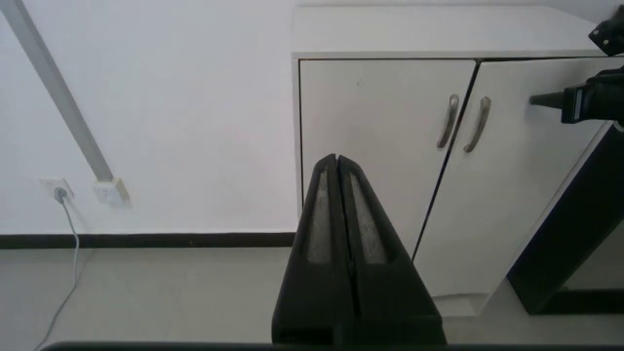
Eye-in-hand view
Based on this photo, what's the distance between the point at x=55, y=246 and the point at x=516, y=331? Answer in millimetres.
1448 millimetres
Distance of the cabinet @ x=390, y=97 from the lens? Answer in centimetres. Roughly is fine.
45 centimetres
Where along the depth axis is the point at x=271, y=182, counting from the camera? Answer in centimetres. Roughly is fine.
91 centimetres
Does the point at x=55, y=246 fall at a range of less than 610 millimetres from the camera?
No
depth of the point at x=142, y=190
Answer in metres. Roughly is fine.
0.92 metres
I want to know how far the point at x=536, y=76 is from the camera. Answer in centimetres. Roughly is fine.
44 centimetres
